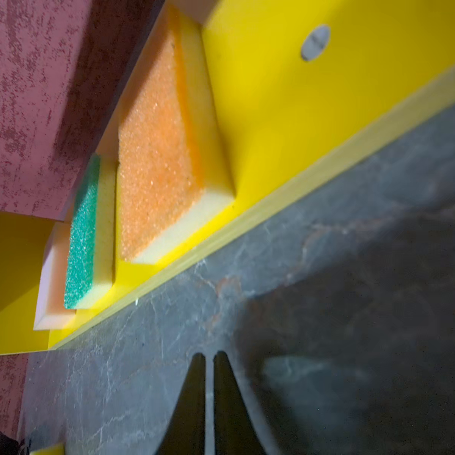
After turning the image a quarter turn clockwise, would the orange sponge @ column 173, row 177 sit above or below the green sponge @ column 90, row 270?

Below.

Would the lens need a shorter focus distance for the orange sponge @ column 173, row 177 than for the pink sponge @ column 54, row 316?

Yes.

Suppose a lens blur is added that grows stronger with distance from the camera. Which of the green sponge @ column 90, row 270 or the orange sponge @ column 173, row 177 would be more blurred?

The green sponge.

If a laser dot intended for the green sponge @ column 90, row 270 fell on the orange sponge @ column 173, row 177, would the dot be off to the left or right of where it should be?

Right.

